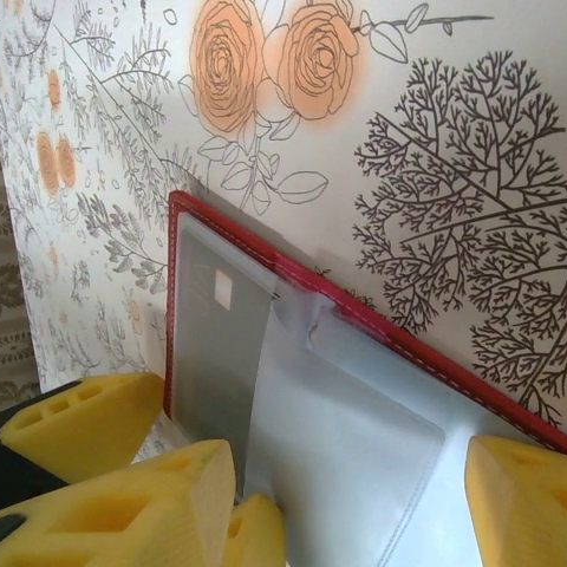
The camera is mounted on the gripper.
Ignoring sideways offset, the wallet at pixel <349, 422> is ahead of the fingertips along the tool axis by 22 mm.
